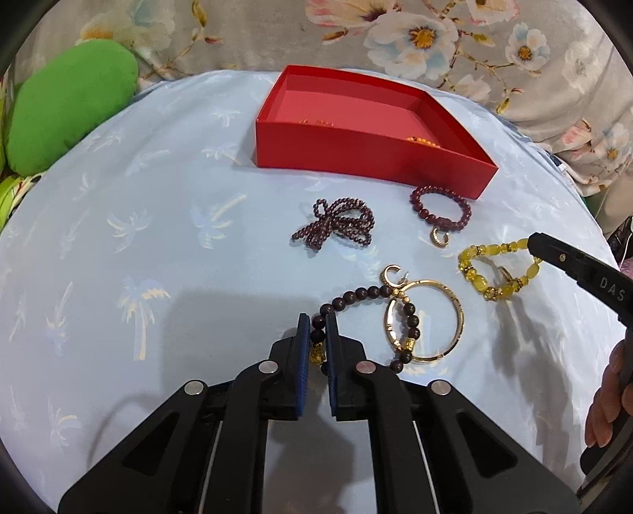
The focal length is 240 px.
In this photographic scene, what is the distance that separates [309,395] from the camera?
0.367 feet

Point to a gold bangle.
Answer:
[455,316]

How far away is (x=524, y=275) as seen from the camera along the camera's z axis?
0.17 metres

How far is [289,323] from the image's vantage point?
0.436ft

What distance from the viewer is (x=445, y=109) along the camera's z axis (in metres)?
0.27

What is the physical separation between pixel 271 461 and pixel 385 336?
0.317ft

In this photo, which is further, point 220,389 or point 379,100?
point 379,100

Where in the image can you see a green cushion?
[67, 107]

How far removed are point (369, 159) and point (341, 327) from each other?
0.14 meters

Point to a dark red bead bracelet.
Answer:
[423,214]

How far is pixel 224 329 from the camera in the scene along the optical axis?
4.94 inches

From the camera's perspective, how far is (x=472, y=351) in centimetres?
13.3

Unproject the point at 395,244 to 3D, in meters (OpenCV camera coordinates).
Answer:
(0.059, -0.009, 0.174)

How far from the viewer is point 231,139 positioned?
0.23 metres

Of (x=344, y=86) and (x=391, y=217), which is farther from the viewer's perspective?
(x=344, y=86)

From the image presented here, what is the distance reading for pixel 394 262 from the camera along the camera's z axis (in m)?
0.17

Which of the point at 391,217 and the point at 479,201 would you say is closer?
the point at 391,217

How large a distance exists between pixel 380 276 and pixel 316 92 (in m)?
0.34

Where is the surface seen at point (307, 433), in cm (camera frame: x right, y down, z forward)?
(-0.5, 9.0, 10.0)

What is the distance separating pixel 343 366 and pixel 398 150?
17.9cm
